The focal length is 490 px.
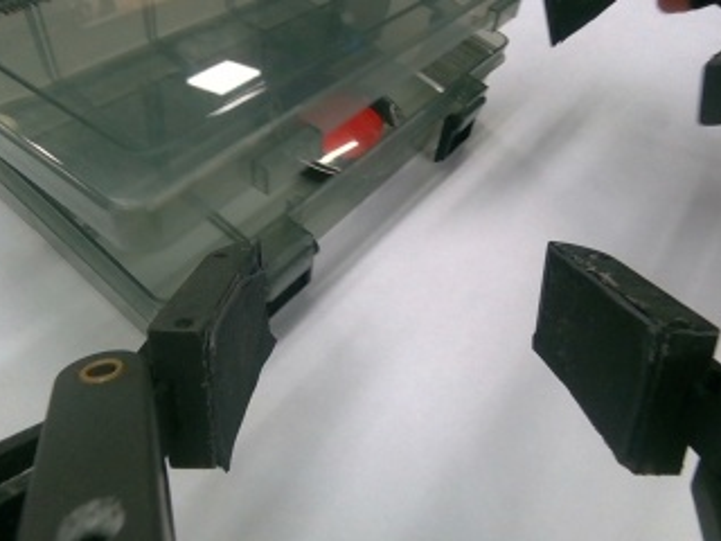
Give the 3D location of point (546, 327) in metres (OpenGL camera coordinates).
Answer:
(0.038, -0.012, -0.100)

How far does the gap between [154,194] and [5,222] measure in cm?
8.7

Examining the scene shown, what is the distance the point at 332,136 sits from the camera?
0.205 meters

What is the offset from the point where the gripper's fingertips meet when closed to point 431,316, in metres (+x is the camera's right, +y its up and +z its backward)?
(0.018, -0.011, -0.070)

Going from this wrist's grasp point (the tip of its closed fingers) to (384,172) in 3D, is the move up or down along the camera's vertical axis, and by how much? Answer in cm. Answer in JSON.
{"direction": "up", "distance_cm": 4.4}

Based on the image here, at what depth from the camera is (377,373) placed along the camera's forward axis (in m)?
0.165

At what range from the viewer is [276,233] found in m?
0.139

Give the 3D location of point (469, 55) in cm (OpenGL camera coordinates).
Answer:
(5.2, 10.3, -23.3)

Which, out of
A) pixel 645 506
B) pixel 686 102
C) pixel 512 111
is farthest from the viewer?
pixel 686 102

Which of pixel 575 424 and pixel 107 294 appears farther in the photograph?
pixel 575 424

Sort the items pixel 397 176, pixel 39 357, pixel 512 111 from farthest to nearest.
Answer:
pixel 512 111
pixel 397 176
pixel 39 357

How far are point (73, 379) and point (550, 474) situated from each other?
150 millimetres

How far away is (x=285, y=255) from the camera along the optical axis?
0.142 m

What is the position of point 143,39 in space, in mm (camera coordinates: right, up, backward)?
(-98, 105, -217)

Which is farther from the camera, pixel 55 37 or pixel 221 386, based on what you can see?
pixel 55 37

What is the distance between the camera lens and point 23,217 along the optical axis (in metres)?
0.160

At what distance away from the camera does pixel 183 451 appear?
74mm

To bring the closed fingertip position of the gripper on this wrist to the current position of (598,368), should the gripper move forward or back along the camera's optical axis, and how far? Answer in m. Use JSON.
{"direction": "back", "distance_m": 0.029}

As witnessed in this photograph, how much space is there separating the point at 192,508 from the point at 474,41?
0.221 m

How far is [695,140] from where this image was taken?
0.292 m

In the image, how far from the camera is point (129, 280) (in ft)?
0.383

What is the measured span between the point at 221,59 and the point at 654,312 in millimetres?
214

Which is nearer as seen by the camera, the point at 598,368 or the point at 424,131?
the point at 598,368

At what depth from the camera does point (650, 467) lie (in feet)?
0.252

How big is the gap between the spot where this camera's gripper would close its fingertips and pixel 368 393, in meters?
0.059

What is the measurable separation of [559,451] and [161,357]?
0.146 metres

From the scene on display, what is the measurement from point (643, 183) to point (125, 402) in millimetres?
272
